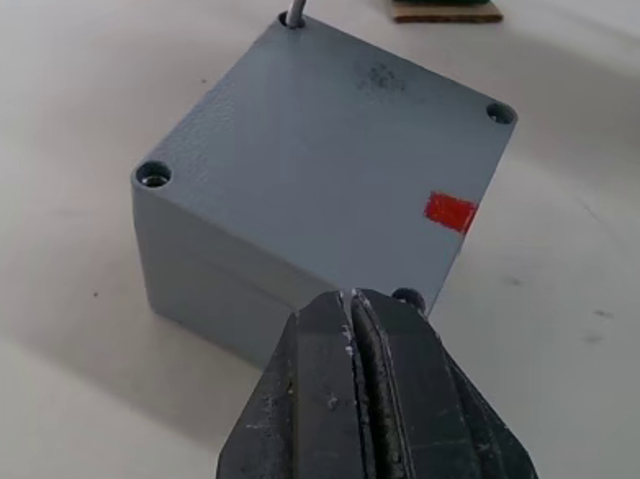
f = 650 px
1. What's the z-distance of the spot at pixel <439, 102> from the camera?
17.0 cm
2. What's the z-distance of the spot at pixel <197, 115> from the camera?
15.3 cm
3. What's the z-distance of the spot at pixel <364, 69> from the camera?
17.2 cm
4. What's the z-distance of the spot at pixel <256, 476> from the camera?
6.2 cm
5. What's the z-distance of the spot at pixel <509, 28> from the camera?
28.7 cm
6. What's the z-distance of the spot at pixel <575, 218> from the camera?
22.8 cm
